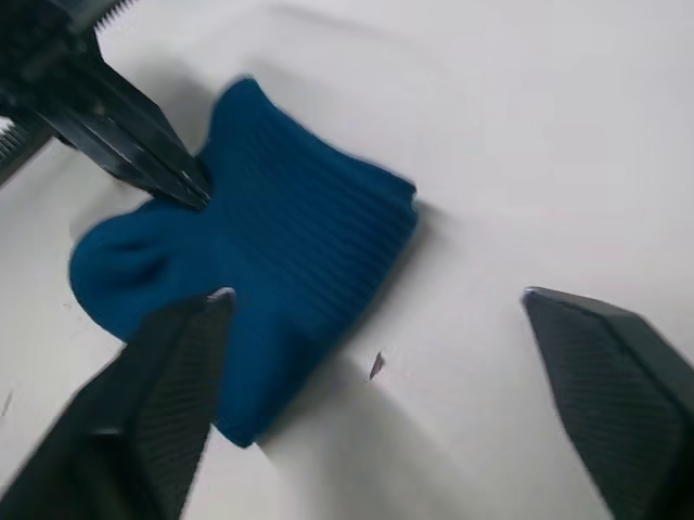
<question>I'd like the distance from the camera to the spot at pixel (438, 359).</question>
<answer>Approx. 11.4 cm.</answer>
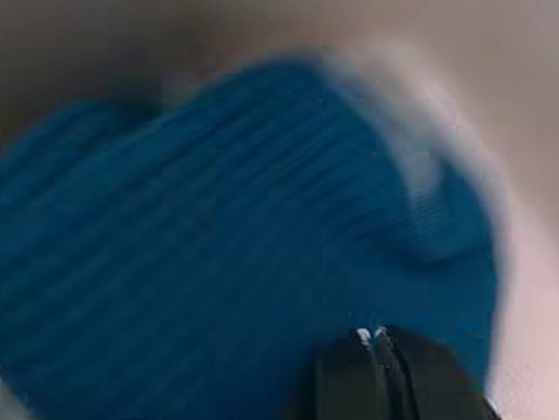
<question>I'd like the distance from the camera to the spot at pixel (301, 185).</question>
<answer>Approx. 11.4 cm.</answer>
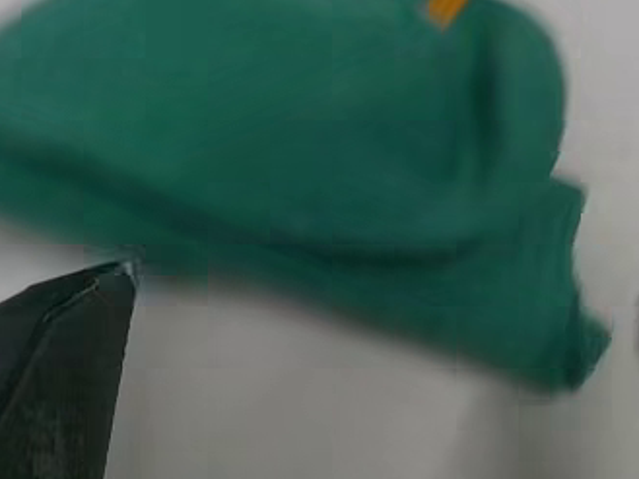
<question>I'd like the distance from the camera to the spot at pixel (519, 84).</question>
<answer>Approx. 13.8 cm.</answer>
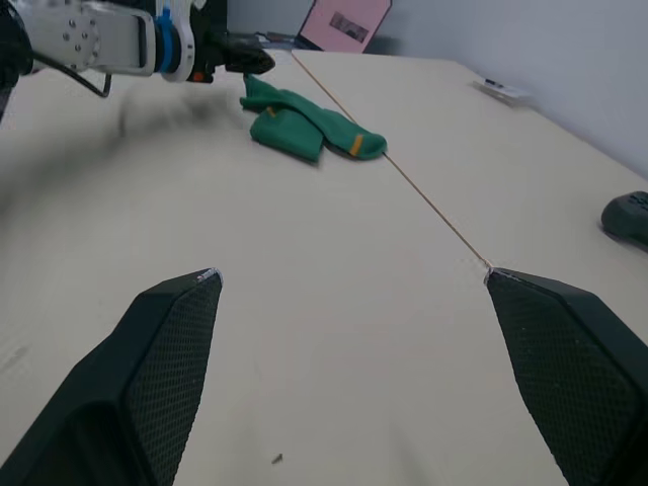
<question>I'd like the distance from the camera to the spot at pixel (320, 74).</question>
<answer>Approx. 62.4 cm.</answer>
